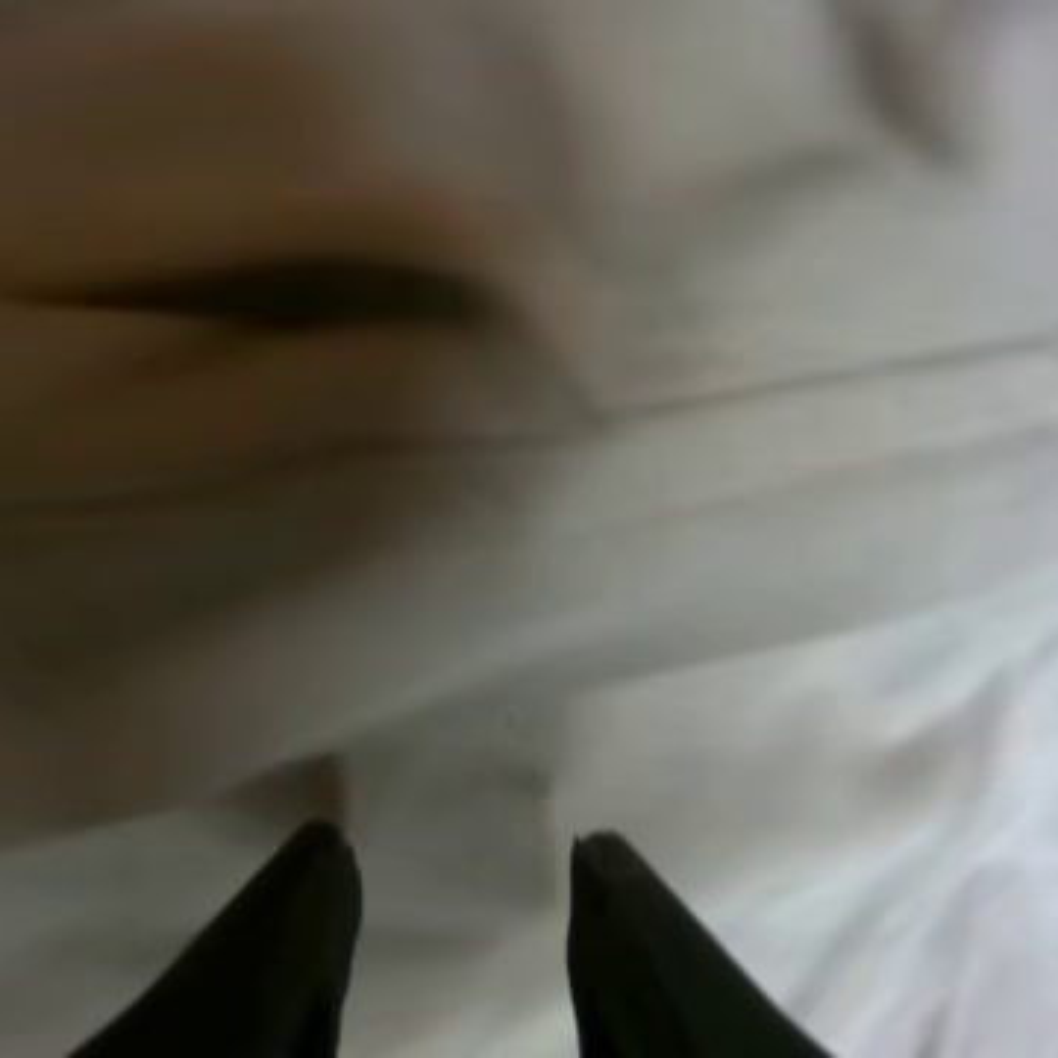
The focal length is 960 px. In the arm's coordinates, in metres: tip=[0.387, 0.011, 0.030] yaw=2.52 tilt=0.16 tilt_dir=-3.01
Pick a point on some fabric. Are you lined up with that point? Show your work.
Fabric: pixel (980, 280)
Going straight down, the gripper lands at: (424, 674)
Offset right in the image ≈ 0.072 m
Offset up in the image ≈ 0.053 m
Image right, in the arm's axes = (cos(yaw), sin(yaw)) = (cos(2.52), sin(2.52)) = (-0.813, 0.582)
Image up, in the arm's axes = (-sin(yaw), cos(yaw)) = (-0.582, -0.813)
Move = offset right × image right + offset up × image up = 0.072 × (-0.813, 0.582) + 0.053 × (-0.582, -0.813) = (-0.089, -0.001) m
New position = tip + move = (0.387, 0.011) + (-0.089, -0.001) = (0.298, 0.010) m
Length of the move = √((-0.089)² + (-0.001)²) = 0.089 m
Lined up (within 0.02 m)? 0.089 ≥ 0.02, so no
